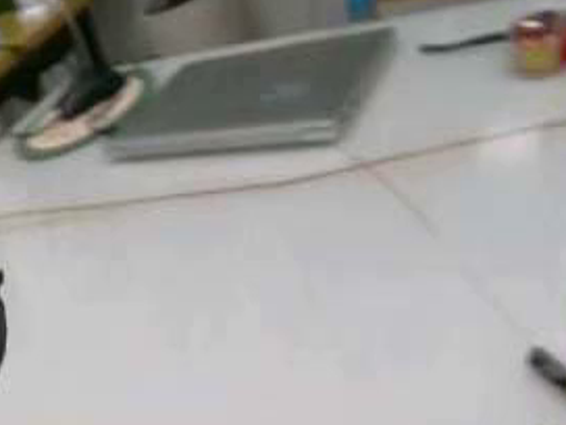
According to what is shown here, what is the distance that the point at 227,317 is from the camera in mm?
517

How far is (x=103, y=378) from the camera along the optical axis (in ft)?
1.667

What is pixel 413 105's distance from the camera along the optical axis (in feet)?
2.236

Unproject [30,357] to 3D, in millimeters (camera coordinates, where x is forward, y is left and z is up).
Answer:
(558, 218, -93)

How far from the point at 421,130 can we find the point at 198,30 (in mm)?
1980

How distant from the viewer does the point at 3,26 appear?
1.793m

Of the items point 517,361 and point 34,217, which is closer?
point 517,361

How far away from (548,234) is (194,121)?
0.415 metres

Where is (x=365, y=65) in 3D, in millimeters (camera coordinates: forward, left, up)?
(746, -86, 116)

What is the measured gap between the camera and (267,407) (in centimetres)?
43.4

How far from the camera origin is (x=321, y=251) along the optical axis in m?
0.544

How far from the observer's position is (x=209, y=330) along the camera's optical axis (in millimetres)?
513

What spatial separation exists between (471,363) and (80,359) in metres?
0.307

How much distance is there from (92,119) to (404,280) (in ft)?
1.942

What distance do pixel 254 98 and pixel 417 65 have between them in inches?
6.91

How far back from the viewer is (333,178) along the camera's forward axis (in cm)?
62.4

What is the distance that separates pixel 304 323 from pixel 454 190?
15.4cm

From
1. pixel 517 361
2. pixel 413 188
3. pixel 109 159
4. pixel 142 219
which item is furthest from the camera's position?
pixel 109 159

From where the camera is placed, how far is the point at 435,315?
45.1 centimetres

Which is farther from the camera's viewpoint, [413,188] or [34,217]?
[34,217]

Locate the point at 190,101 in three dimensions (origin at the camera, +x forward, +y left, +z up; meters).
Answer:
(0.834, 0.115, 0.101)

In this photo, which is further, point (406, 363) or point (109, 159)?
point (109, 159)

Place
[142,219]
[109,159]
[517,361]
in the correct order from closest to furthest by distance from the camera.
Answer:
[517,361]
[142,219]
[109,159]
